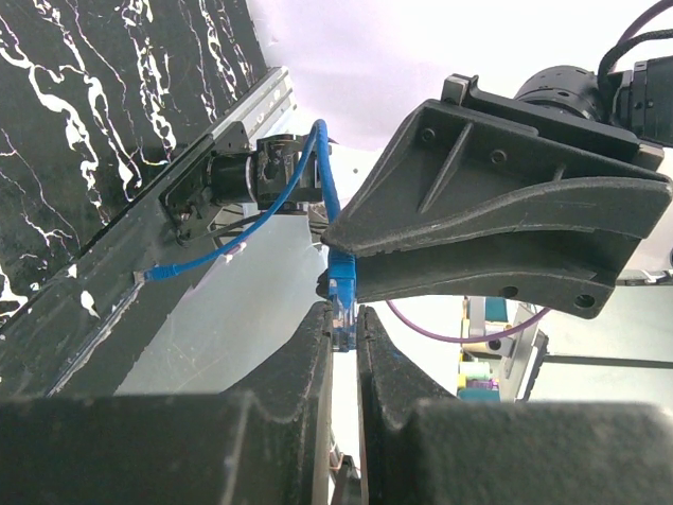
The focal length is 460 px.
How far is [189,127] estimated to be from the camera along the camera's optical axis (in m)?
0.532

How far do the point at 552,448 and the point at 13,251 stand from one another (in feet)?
1.293

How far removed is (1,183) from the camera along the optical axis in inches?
12.92

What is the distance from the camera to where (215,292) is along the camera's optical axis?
588 millimetres

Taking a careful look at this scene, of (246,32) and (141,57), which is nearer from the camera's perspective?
(141,57)

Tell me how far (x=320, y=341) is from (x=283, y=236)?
0.681m

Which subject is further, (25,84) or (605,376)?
(605,376)

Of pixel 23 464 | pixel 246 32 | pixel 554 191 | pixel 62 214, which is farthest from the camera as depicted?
pixel 246 32

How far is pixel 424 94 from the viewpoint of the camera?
0.727m

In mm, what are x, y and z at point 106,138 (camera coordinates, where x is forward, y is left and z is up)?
(418, 207, 103)

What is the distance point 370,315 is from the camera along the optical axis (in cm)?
12.7

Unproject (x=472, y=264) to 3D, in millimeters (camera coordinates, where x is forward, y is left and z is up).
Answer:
(186, -56, -5)

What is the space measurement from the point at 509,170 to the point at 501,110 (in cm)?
2.6

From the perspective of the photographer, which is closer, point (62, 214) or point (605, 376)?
point (62, 214)

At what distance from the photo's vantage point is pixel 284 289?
78.3 cm

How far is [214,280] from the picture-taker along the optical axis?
584 millimetres

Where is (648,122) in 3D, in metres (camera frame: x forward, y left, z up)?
(0.213, -0.150, 0.062)

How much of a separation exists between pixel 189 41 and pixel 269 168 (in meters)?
0.179

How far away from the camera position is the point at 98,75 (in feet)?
1.336

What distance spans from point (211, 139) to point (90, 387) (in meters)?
0.316

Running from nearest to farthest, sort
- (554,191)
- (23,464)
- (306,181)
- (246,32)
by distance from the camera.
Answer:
(23,464) → (554,191) → (306,181) → (246,32)

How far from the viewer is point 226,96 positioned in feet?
1.993
